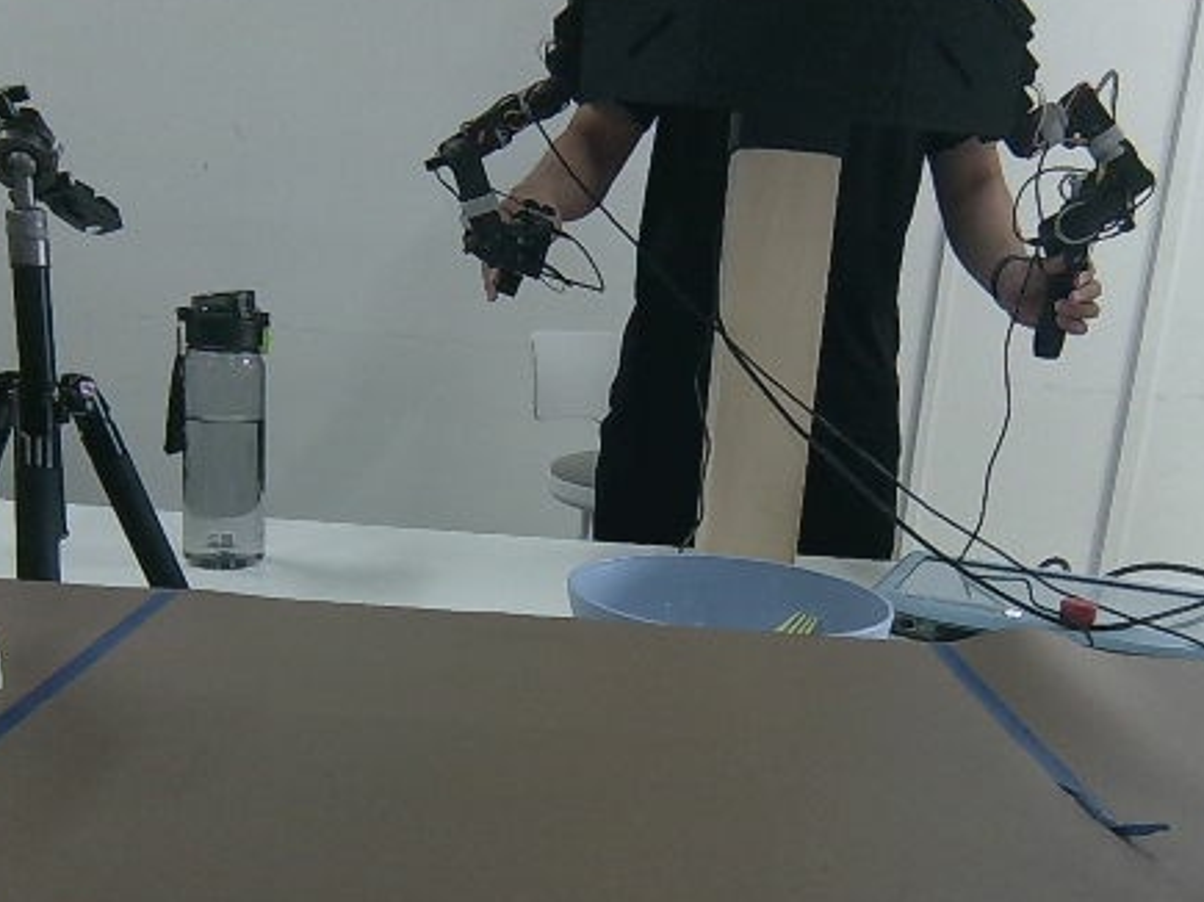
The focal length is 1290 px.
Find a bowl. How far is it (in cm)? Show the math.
Position in the image: (723, 593)
Opposite edges: (568, 580), (888, 606)
Apparent span = √((888 − 568)² + (606 − 580)²) = 321 px
Real span ≈ 19.7 cm
Distance from the camera = focal length × real span / apparent span = 1290 × 19.7 / 321 = 79.2 cm
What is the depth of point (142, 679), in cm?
52.9
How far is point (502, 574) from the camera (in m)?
1.18
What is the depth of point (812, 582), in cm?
84.8
